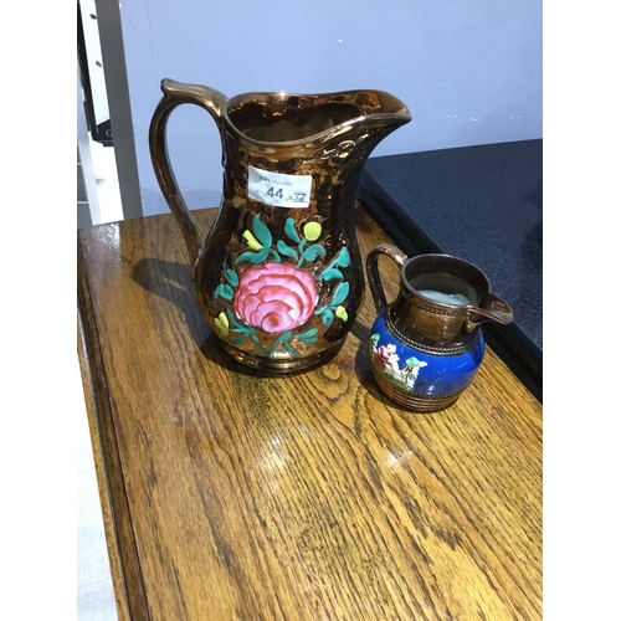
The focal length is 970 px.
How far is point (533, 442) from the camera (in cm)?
65.8
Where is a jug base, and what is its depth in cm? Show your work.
Location: (280, 362)
Edges: (224, 349), (332, 355)
Span in the image = sqrt((332 - 224)^2 + (355 - 349)^2) = 108 px
Physical span: about 7.5 cm
Distance = focal length * physical span / span in the image = 970 * 7.5 / 108 = 67.4 cm
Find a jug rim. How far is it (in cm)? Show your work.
Location: (321, 135)
Edges: (224, 116), (407, 108)
Span in the image = sqrt((407 - 224)^2 + (116 - 108)^2) = 183 px
Physical span: about 11.9 cm
Distance = focal length * physical span / span in the image = 970 * 11.9 / 183 = 63.1 cm
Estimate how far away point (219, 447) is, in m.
0.631
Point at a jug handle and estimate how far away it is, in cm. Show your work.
Location: (164, 160)
Edges: (181, 83), (191, 277)
Span in the image = sqrt((191 - 181)^2 + (277 - 83)^2) = 194 px
Physical span: about 12.8 cm
Distance = focal length * physical span / span in the image = 970 * 12.8 / 194 = 64.0 cm
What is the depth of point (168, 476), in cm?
61.2
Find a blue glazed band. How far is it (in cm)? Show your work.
Location: (421, 364)
Edges: (369, 352), (472, 376)
Span in the image = sqrt((472 - 369)^2 + (376 - 352)^2) = 106 px
Physical span: about 6.9 cm
Distance = focal length * physical span / span in the image = 970 * 6.9 / 106 = 63.1 cm
